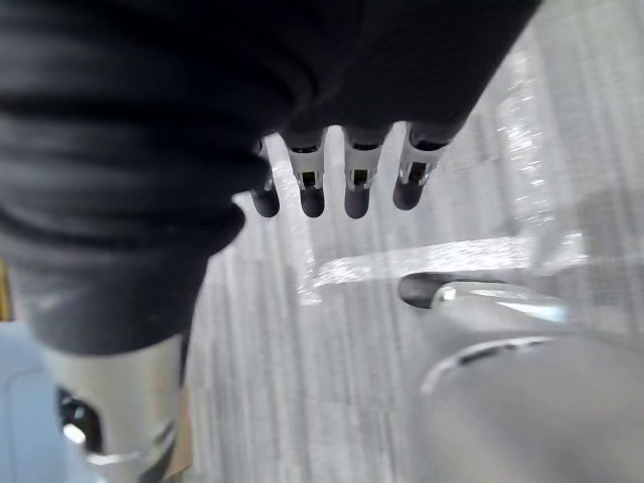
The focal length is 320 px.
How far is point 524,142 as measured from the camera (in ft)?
1.641

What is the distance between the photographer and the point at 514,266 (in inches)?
20.04

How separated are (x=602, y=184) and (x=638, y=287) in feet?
0.490

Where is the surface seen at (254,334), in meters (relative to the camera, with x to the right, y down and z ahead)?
(-0.141, 0.210, 0.860)

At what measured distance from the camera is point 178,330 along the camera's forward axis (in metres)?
0.076

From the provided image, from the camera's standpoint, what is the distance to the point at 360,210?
0.196 m

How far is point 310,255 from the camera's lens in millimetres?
737

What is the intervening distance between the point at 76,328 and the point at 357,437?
0.740m

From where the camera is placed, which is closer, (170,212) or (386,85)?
(170,212)

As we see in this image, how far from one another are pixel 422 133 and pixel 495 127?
0.516 m

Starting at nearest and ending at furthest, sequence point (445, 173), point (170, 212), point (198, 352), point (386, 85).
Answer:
point (170, 212) → point (386, 85) → point (445, 173) → point (198, 352)

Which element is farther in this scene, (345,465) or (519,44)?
(345,465)

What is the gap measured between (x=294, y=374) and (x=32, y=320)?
76.9cm

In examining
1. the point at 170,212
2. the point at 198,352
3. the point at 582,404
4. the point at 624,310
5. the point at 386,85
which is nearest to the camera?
the point at 170,212

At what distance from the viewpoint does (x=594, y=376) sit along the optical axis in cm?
19.2

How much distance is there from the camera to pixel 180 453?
1.023 meters

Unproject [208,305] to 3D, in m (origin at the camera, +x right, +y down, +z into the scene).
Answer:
(-0.300, 0.149, 0.979)

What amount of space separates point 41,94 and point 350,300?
2.164 feet

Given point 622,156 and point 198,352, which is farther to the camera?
point 198,352

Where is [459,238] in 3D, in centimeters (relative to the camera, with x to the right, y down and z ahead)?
(26.6, -3.2, 55.4)

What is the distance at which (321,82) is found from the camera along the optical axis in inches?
2.69

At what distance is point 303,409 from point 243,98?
2.671 feet

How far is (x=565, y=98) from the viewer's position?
1.552 feet
